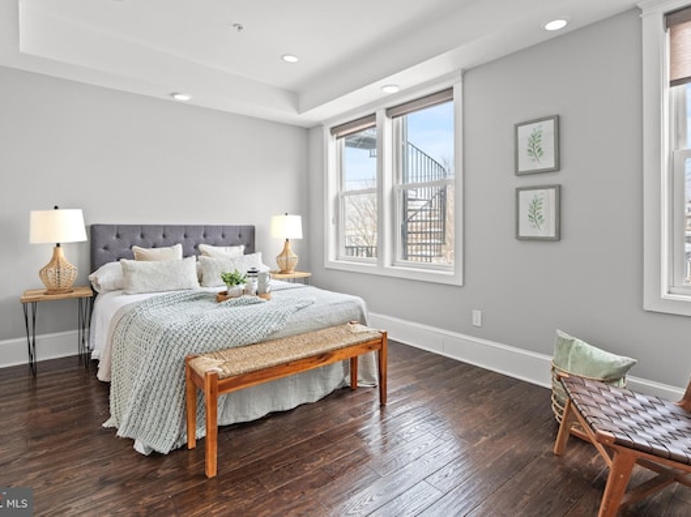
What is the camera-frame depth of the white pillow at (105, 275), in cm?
341.6
